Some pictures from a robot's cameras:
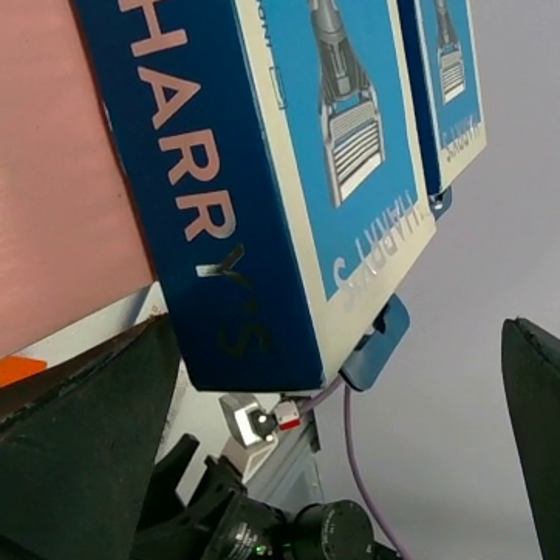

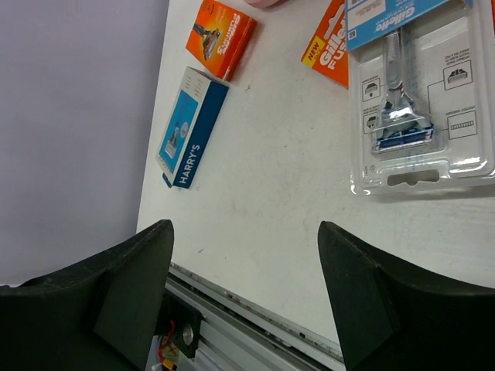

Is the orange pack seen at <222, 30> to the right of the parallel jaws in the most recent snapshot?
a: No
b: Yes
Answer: a
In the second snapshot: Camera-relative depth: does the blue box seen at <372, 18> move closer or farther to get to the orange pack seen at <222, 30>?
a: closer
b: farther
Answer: b
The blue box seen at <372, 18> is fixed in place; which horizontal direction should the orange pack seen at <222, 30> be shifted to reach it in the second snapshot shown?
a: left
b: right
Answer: b
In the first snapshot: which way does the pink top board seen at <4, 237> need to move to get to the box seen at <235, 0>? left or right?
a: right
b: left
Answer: a
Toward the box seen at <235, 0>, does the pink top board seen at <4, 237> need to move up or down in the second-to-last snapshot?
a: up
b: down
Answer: a
